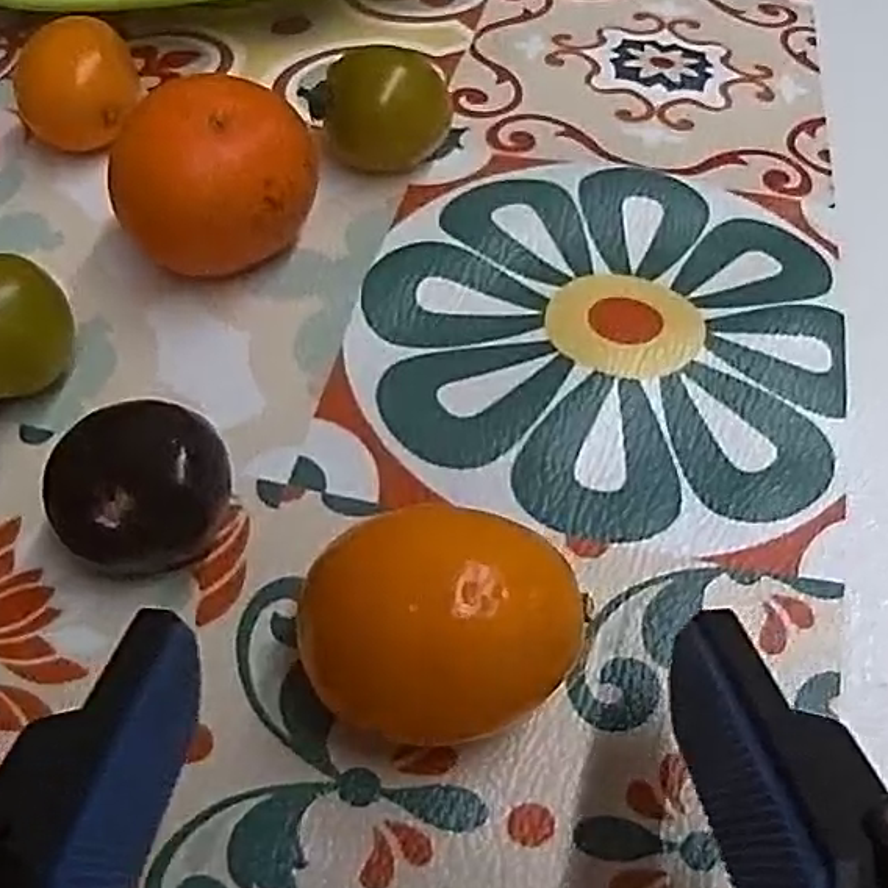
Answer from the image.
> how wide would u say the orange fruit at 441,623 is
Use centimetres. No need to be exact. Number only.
4
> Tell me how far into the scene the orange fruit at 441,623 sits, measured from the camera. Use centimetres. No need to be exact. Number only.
11
